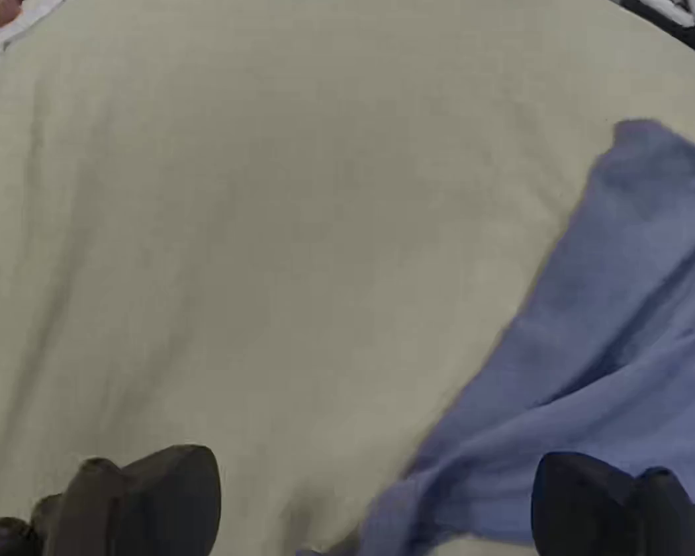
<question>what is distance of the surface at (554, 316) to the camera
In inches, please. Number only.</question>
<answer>7.0</answer>
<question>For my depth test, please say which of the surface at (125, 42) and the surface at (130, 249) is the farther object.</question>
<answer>surface at (125, 42)</answer>
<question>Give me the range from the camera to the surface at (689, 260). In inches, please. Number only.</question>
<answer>7.7</answer>
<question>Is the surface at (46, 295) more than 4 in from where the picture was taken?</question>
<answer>Yep.</answer>
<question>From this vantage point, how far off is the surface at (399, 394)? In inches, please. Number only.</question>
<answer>6.3</answer>
